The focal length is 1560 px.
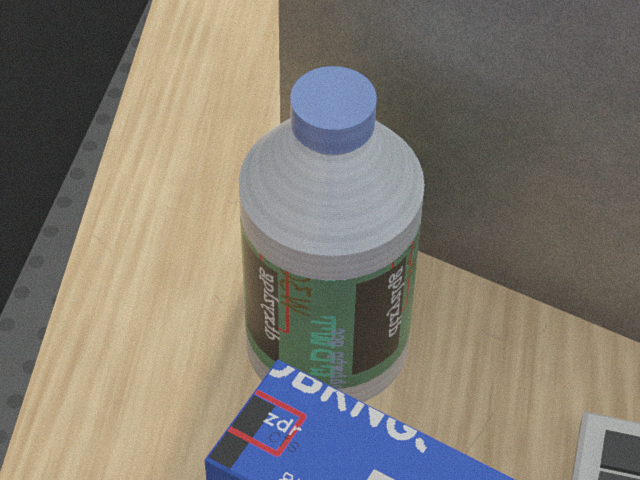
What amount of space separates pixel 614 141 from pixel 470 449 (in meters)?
0.139

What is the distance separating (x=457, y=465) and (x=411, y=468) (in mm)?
12

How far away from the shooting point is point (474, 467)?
1.365 feet

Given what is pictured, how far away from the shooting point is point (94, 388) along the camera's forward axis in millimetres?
645

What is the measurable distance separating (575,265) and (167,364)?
175mm

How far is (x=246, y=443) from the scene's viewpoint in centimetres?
42.0

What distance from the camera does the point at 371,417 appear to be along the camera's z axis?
0.425 m

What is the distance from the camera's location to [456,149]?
0.628 metres

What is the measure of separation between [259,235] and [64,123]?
99.5cm

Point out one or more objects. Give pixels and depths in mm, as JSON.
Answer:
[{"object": "bottle", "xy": [331, 238], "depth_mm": 555}]

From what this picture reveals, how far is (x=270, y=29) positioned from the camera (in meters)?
0.774

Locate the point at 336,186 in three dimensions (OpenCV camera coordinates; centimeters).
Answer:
(0.6, -1.9, 55.0)

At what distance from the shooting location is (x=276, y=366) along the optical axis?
0.435 m

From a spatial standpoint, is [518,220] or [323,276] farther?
[518,220]

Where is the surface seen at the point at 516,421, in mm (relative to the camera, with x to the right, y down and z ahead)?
(80, 74, 637)

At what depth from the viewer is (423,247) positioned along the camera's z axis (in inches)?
27.03

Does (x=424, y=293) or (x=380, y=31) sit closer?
(x=380, y=31)

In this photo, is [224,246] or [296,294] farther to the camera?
[224,246]
